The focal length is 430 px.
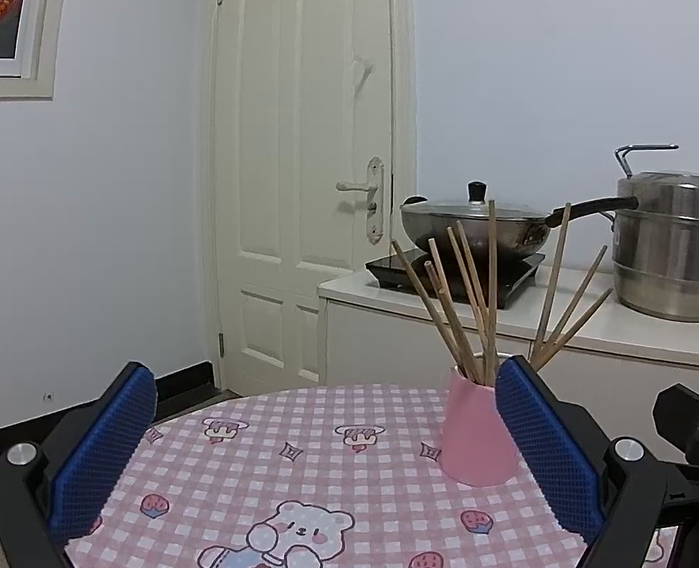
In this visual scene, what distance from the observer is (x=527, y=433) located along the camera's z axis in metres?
0.10

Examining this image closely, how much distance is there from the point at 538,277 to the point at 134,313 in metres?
1.46

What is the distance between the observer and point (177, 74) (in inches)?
59.83

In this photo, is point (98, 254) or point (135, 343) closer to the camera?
point (98, 254)

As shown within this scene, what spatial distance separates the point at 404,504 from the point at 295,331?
4.129 ft

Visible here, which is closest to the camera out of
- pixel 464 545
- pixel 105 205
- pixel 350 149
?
pixel 464 545

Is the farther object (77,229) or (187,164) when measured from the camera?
(187,164)

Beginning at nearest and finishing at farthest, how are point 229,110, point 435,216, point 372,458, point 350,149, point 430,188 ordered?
point 372,458 < point 435,216 < point 430,188 < point 350,149 < point 229,110

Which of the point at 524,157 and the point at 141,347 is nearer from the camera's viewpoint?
the point at 524,157

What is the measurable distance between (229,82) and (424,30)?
33.83 inches

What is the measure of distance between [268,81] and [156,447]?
137.1 cm

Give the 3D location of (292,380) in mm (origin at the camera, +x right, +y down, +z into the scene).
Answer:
(-216, 377, 1635)

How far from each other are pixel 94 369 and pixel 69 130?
3.009 feet

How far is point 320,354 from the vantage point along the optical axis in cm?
83.5

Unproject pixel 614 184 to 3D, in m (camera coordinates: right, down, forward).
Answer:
(0.644, -0.222, 0.871)

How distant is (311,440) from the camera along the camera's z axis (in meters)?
0.44

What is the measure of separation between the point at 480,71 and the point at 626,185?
1.803 ft

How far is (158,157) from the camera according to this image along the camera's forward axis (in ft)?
5.04

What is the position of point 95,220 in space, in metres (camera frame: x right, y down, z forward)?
(-0.935, -0.215, 1.371)

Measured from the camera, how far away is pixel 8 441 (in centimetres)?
114.7

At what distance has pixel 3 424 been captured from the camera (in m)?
1.14

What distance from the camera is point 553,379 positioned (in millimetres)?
578

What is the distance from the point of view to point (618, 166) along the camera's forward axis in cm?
85.5
